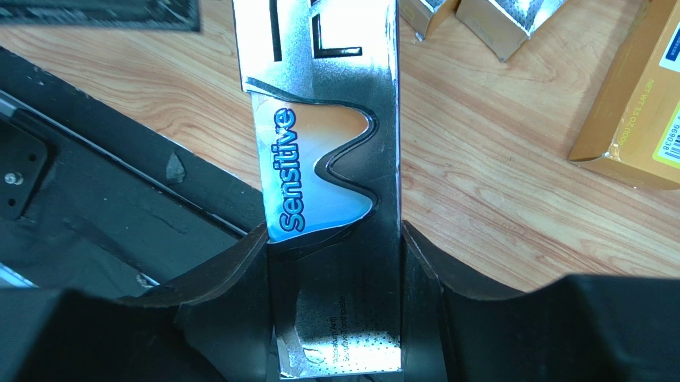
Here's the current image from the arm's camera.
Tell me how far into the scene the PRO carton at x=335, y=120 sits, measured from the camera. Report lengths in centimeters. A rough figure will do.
11 cm
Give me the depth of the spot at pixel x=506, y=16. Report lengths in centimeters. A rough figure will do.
19 cm
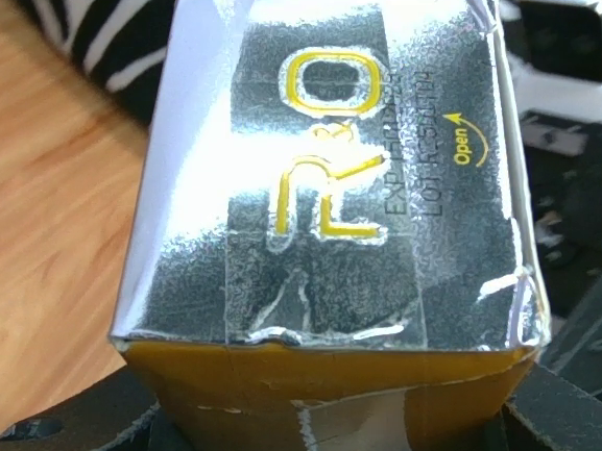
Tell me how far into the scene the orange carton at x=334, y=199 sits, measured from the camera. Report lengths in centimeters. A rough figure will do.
8 cm
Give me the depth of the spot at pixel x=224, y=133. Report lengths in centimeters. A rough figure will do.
9 cm
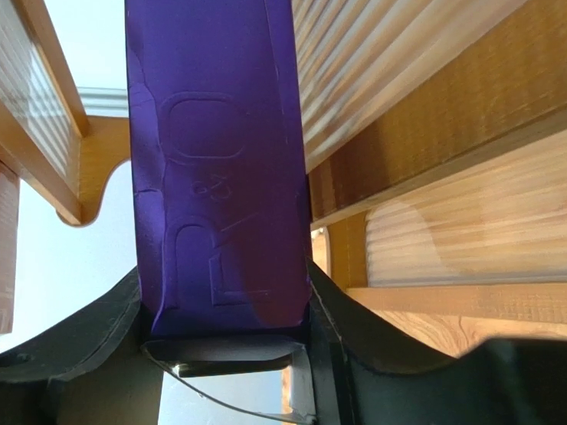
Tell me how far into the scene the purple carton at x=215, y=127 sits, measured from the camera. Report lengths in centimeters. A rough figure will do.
11 cm
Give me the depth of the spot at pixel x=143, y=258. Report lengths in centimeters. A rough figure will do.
10 cm
